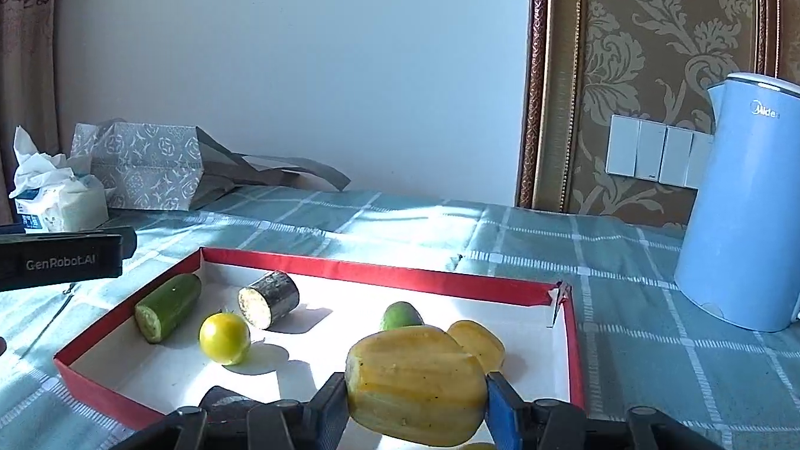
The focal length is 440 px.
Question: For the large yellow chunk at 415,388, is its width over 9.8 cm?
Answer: no

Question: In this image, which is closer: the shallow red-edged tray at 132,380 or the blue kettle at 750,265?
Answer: the shallow red-edged tray

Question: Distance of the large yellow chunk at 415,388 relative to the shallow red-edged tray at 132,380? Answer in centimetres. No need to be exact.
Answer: 23 cm

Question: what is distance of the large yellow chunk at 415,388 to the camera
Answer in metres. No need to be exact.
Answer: 0.12 m

